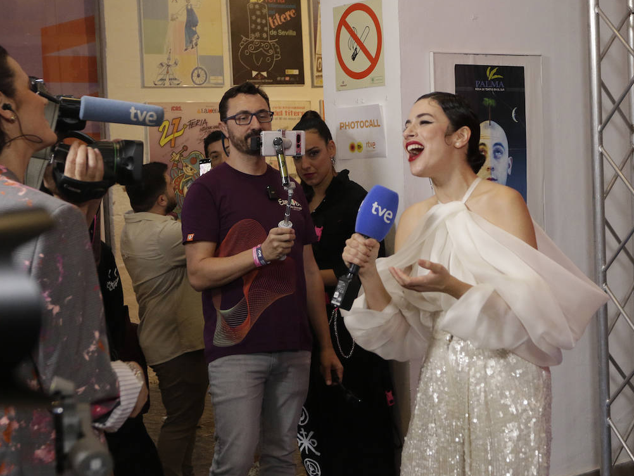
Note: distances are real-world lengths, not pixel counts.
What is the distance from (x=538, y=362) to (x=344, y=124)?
1.72m

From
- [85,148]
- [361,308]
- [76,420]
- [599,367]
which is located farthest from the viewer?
[599,367]

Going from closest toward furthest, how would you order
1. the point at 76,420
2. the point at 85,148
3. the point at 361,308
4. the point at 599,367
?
the point at 76,420 → the point at 85,148 → the point at 361,308 → the point at 599,367

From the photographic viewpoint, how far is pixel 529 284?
222cm

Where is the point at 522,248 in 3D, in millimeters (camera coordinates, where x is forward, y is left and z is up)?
(2302, -589, -31)

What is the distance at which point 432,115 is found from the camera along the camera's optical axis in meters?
2.52

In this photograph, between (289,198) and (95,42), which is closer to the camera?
(289,198)

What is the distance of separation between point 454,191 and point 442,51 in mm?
1176

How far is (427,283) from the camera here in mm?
2134

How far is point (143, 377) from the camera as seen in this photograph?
5.76 feet

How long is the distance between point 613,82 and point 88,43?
12.2 feet

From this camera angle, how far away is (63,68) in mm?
5739

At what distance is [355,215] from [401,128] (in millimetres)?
416

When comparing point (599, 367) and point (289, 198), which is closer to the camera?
point (289, 198)

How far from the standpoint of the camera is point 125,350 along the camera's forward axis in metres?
3.39

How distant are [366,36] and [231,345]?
1521 mm

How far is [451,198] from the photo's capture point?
2531 millimetres

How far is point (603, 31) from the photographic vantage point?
3940 mm

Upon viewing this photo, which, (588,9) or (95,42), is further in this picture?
(95,42)

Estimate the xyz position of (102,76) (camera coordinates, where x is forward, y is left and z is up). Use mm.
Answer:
(5865, 1554, 1173)

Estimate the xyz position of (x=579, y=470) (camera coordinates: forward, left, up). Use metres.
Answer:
(3.90, -1.27, -1.13)

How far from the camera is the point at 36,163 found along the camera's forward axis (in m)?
1.77

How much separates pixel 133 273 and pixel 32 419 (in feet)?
7.82
